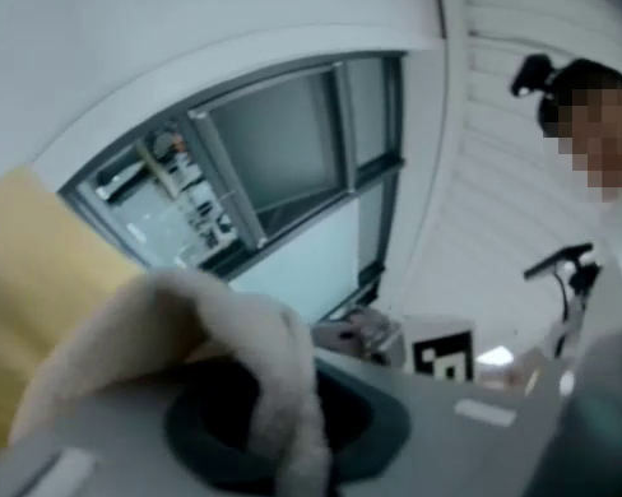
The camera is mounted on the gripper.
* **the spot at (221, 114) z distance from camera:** 0.80 m
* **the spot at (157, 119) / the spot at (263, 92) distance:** 0.59 m
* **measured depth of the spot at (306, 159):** 1.24 m
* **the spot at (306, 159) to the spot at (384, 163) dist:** 0.75 m
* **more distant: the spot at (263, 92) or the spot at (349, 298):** the spot at (349, 298)
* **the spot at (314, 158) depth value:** 1.27 m
